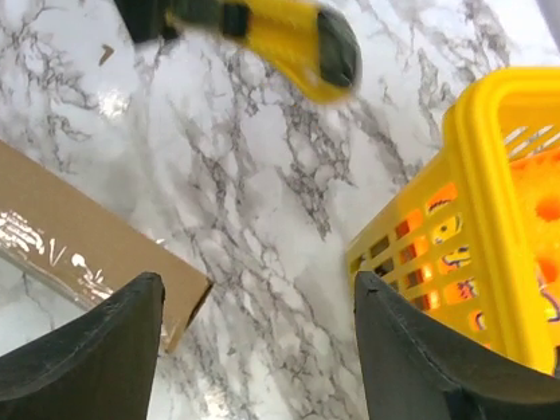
In the gripper's forward direction, the gap from the tips to the basket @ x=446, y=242 measures 7.6 centimeters.
The box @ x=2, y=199 lies to the gripper's left.
To bring the tool in line with the basket, nudge it right.
The fingertips would draw level with the box after a forward move of 11.8 centimeters.
